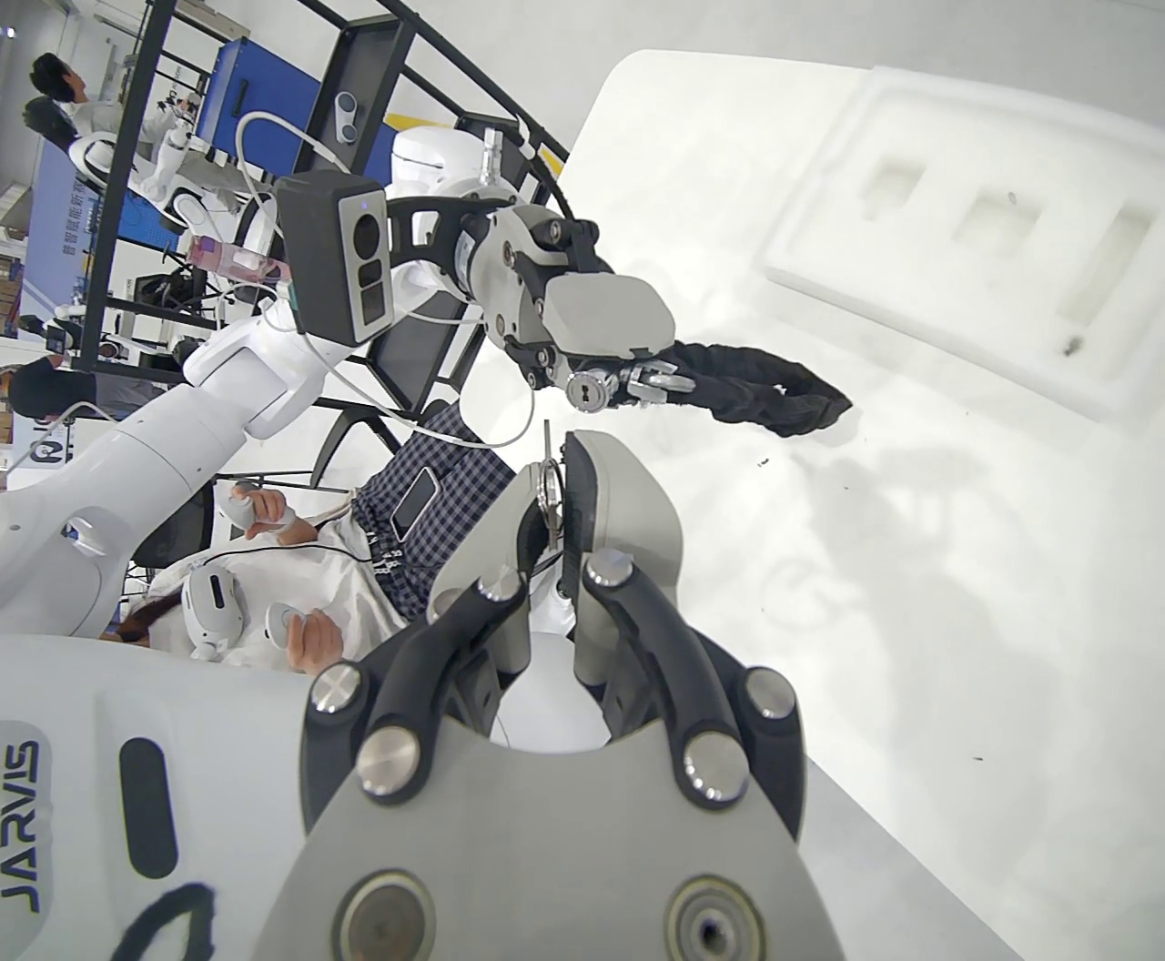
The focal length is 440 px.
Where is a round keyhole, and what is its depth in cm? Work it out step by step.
Position in the image: (583, 391)
Edges: (570, 377), (602, 408)
Span in the image = √((602 − 570)² + (408 − 377)²) = 45 px
Actual span ≈ 1.8 cm
Depth = focal length × actual span / span in the image = 440 × 1.8 / 45 = 17.6 cm
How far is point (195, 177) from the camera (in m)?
2.57
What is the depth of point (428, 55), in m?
1.99
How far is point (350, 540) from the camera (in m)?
0.88
